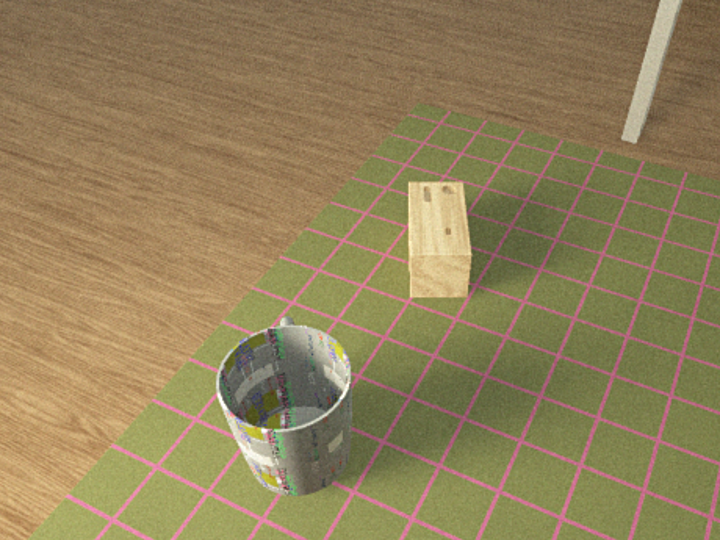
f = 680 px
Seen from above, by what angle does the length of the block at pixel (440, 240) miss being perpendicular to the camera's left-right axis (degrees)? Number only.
4

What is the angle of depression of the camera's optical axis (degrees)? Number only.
44

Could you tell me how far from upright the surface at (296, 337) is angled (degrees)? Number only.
1

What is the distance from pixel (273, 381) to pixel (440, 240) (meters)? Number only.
0.20

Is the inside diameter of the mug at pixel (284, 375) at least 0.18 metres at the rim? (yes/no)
no

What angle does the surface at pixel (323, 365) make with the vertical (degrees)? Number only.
3

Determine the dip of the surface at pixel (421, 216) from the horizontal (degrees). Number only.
0

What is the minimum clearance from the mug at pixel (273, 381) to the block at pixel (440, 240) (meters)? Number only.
0.13

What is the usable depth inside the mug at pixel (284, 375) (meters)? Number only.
0.09

